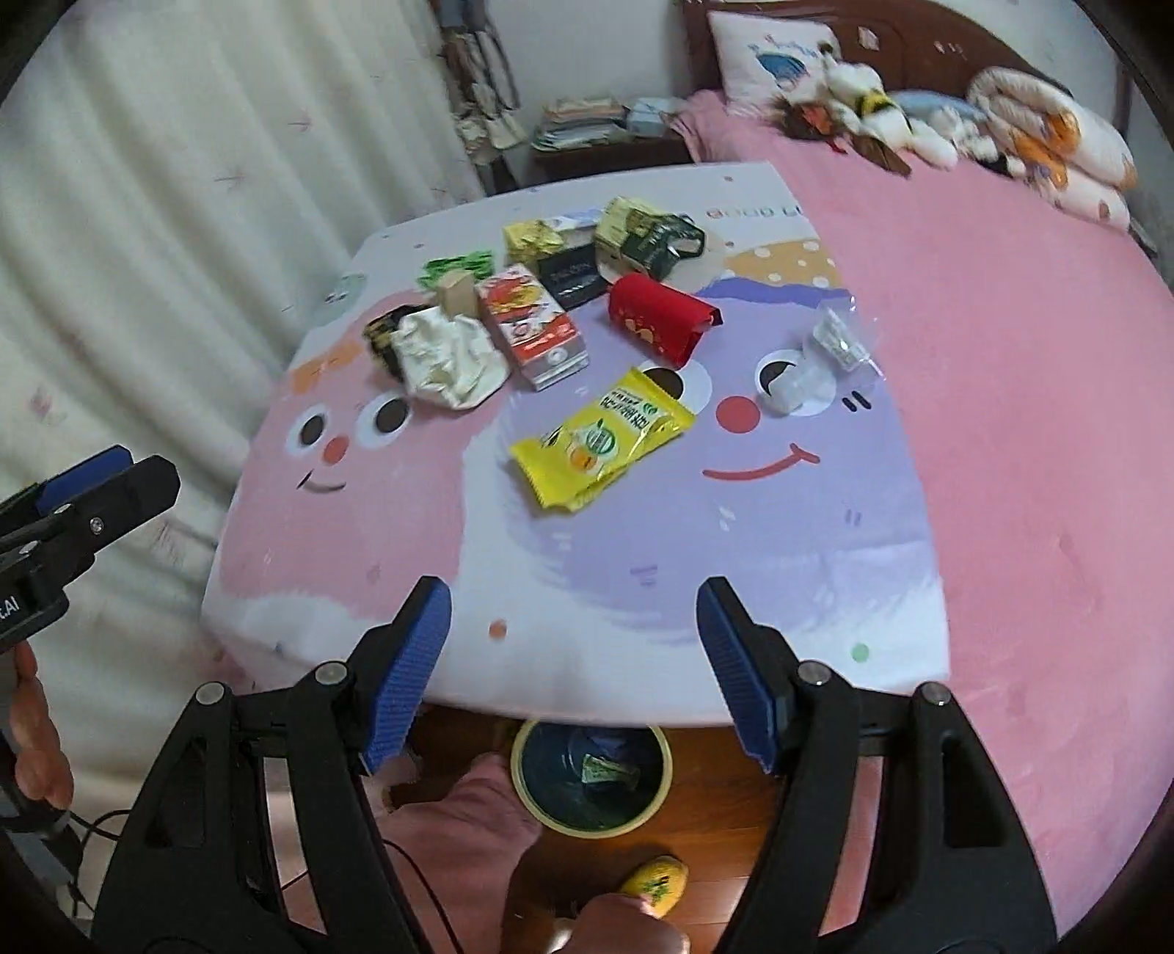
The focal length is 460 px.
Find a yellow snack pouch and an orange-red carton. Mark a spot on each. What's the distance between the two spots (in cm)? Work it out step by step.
Yellow snack pouch: pixel (606, 440), depth ≈ 30.8 cm
Orange-red carton: pixel (533, 323), depth ≈ 36.2 cm
Gap in the image plane ≈ 11.4 cm
Depth gap = 36.2 − 30.8 = 5.4 cm
Straight-line distance = √(gap in the image plane² + depth gap²) = √(11.4² + 5.4²) = 12.6 cm
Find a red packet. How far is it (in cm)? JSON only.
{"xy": [661, 315], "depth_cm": 33.5}
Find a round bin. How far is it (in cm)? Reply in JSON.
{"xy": [519, 771], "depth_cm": 54.7}
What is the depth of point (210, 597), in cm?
35.2
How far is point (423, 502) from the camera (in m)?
0.342
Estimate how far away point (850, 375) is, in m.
0.306
